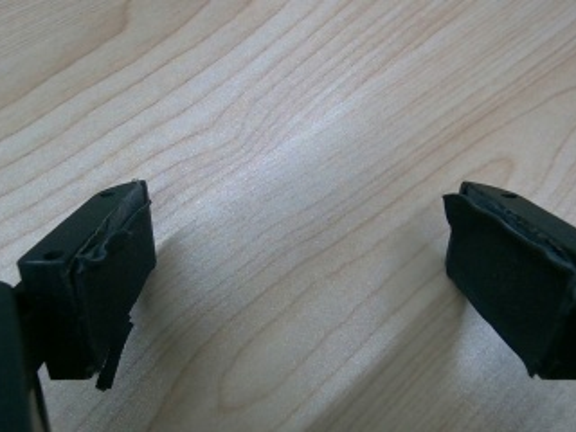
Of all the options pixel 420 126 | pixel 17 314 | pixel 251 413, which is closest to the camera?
pixel 17 314

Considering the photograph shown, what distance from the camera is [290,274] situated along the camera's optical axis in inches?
3.95

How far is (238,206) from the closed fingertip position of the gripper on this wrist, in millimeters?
14

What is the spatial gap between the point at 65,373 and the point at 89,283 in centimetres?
1.7

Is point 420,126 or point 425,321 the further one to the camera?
point 420,126

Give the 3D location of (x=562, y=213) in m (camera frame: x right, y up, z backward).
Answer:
(0.076, 0.001, -0.111)

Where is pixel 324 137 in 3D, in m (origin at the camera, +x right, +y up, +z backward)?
(0.011, 0.024, -0.119)

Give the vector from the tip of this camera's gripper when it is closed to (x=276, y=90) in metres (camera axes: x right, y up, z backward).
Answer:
(-0.004, 0.036, -0.018)

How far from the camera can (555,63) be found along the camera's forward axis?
0.14 m

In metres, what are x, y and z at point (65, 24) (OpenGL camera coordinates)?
(-0.079, 0.068, -0.135)

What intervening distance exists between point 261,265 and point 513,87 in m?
0.10

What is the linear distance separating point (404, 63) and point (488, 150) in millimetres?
40

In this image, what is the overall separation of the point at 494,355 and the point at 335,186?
2.26 inches

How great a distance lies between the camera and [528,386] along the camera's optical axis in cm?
9.1

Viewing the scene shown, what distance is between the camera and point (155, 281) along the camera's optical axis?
9.8 centimetres

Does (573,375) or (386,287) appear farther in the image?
(386,287)

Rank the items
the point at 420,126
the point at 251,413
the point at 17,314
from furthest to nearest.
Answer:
1. the point at 420,126
2. the point at 251,413
3. the point at 17,314

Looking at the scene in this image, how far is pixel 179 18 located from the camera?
0.14 metres

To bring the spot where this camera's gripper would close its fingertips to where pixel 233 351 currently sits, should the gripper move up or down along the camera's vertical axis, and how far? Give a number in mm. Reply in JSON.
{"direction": "down", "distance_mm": 37}

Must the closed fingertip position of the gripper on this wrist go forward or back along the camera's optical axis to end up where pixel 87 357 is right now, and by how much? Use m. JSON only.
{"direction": "back", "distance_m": 0.044}

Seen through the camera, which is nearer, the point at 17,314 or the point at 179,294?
the point at 17,314

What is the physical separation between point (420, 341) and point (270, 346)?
3.6 centimetres

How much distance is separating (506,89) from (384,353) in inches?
3.77

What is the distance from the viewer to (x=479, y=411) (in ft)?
0.29

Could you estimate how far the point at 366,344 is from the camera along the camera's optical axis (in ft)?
0.31

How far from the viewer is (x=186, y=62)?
0.13 metres

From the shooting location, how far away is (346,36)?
0.14 m
